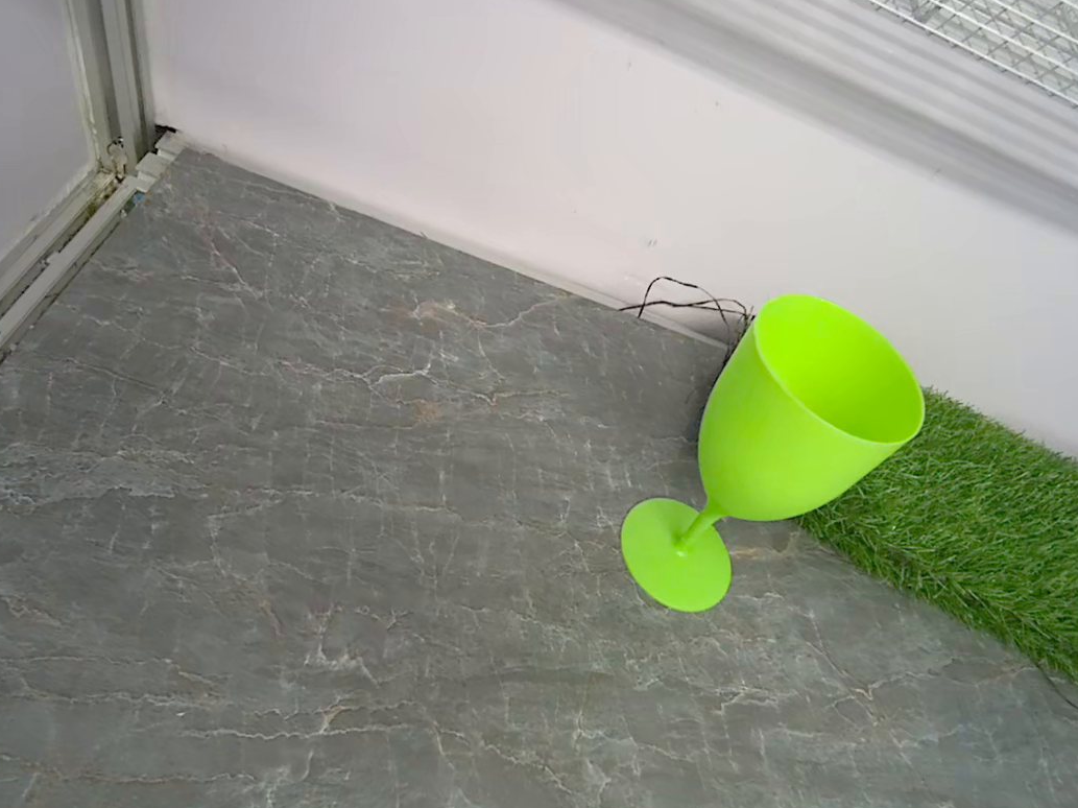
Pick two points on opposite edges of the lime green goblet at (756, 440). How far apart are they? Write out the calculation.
Real span ≈ 18.3 cm
Edge pixels: (622, 554), (881, 335)
Apparent span = √((881 - 622)² + (554 - 335)²) = 339 px
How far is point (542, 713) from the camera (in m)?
0.359
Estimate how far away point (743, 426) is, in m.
0.316
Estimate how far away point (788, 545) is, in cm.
47.5
